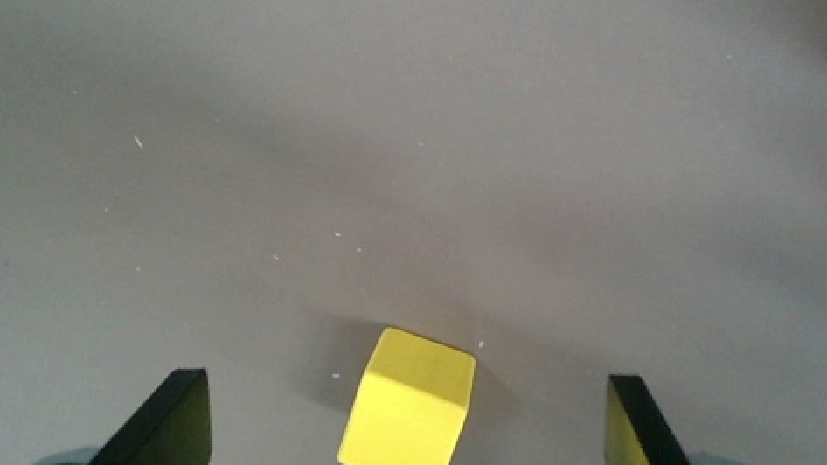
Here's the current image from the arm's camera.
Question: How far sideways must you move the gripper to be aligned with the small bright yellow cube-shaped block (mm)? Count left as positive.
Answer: +10

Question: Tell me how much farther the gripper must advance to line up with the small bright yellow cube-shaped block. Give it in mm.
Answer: 127

